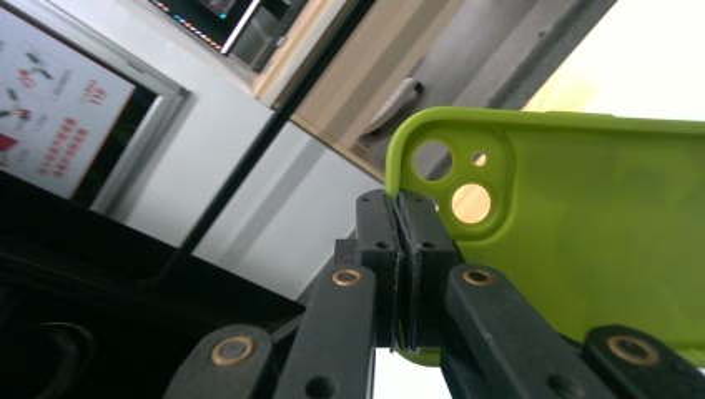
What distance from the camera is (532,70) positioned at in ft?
4.550

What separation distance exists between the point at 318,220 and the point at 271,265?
0.289 meters

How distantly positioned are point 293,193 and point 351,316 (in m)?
1.403

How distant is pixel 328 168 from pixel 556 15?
1078mm

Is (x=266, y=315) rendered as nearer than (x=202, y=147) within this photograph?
No

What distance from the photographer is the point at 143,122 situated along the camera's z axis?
1.155 metres

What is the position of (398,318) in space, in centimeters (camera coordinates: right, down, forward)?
(1.0, 2.8, 8.3)

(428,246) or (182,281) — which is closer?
(428,246)

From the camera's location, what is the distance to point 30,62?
1007 millimetres

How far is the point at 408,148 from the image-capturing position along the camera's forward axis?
9.9 centimetres

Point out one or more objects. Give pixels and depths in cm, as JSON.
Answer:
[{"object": "case", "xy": [574, 241], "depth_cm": 10.2}]

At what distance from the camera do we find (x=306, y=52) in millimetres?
1208

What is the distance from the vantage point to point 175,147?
48.31 inches

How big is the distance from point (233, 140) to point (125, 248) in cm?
48.4

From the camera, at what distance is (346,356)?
5.3cm

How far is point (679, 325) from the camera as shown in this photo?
113mm

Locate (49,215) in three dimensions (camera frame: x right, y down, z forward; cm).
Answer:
(-84.1, 4.4, 98.5)

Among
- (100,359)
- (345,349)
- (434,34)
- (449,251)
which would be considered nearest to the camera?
(345,349)
